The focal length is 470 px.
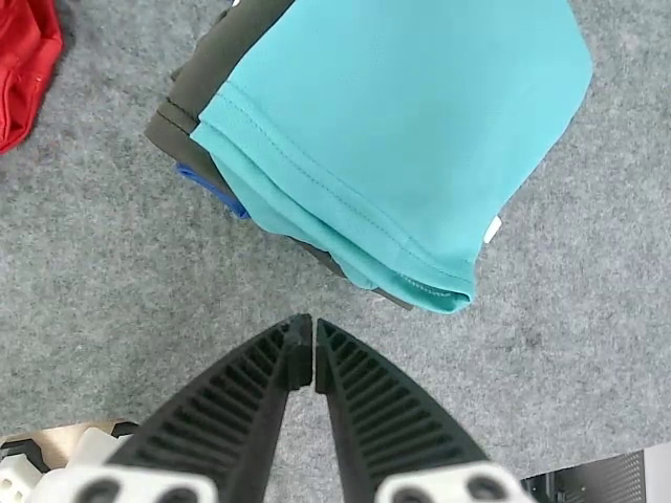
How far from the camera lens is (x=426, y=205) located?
0.684 feet

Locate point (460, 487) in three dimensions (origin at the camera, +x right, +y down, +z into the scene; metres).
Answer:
(0.018, 0.038, 0.076)

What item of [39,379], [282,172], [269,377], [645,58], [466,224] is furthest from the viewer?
[645,58]

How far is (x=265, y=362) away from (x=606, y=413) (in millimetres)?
330

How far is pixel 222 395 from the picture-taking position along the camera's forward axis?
99mm

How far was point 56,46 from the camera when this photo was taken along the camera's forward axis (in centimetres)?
23.0

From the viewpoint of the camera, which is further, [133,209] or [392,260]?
[133,209]

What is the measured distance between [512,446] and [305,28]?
29.8cm

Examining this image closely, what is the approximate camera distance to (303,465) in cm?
29.3

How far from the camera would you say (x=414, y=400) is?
0.102m

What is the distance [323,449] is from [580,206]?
9.26 inches

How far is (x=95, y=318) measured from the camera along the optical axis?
252 millimetres

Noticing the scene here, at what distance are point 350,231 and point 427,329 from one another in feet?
0.441

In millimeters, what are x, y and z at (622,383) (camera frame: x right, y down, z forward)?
(205, 97, 352)

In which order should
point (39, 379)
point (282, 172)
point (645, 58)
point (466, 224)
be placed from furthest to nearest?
point (645, 58), point (39, 379), point (466, 224), point (282, 172)

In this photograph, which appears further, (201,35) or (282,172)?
(201,35)

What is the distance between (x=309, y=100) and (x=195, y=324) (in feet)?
0.477

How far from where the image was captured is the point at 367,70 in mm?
192

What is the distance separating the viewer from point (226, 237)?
0.873 ft

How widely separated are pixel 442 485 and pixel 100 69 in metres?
0.253

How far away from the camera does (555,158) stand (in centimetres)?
31.7

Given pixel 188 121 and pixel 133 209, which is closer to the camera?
pixel 188 121

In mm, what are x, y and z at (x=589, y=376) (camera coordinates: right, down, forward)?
(177, 90, 344)
